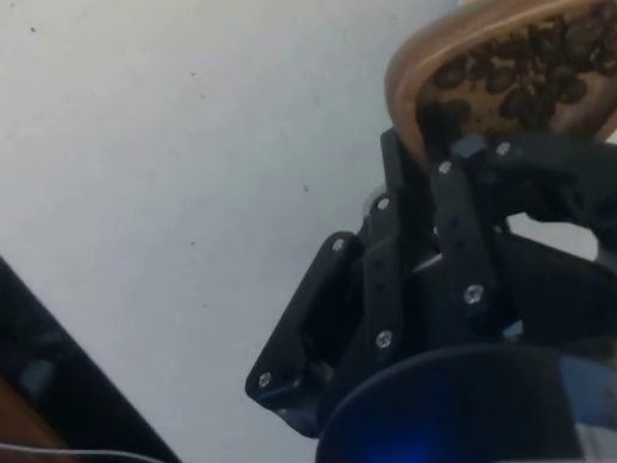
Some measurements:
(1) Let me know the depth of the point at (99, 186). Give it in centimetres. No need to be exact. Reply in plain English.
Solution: From the lens, the point at (99, 186) is about 55 cm away.
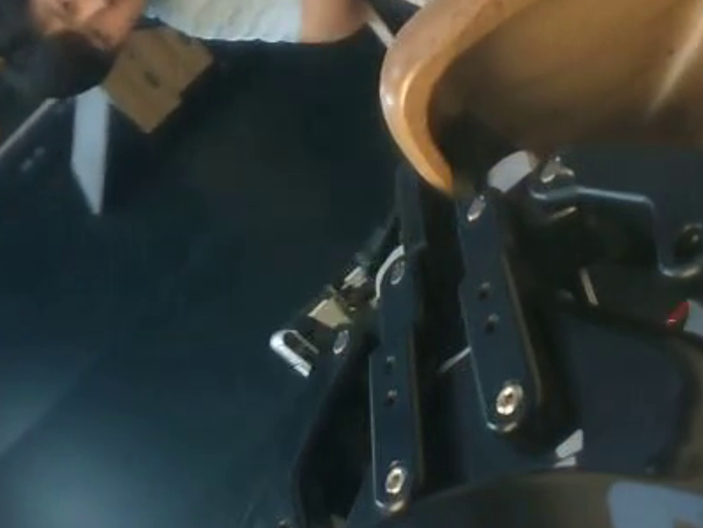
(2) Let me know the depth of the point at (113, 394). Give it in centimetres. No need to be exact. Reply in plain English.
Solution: From the lens, the point at (113, 394) is about 271 cm away.
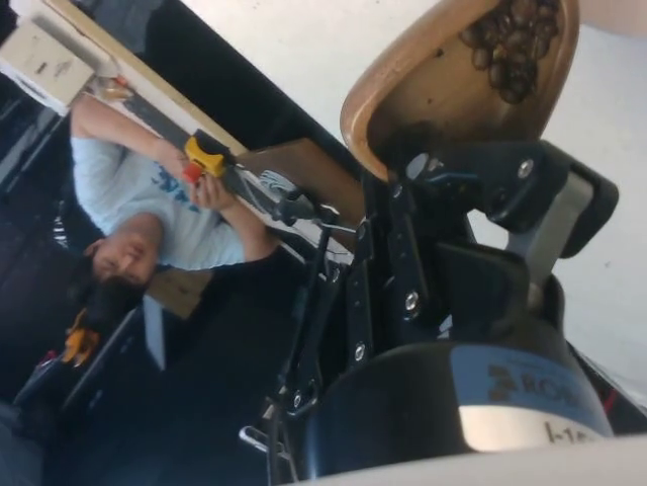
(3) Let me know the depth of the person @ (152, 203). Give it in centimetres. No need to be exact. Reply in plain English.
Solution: From the lens, the person @ (152, 203) is about 183 cm away.
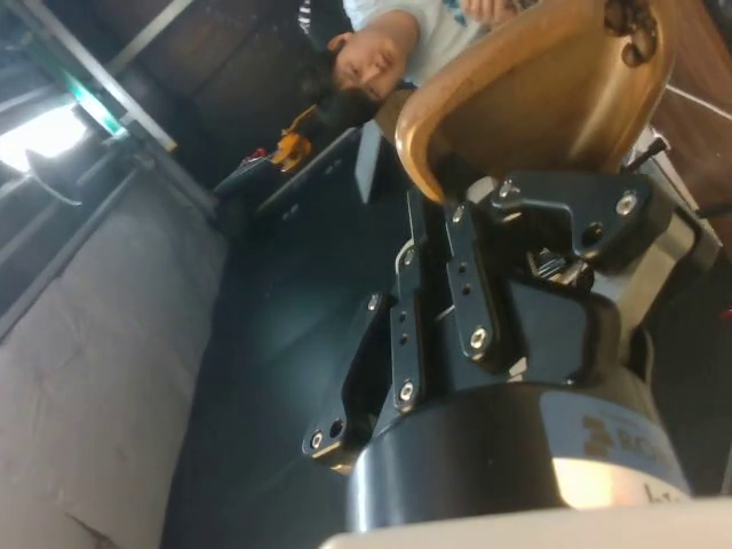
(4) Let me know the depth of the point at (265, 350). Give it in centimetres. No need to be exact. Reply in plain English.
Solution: From the lens, the point at (265, 350) is about 324 cm away.
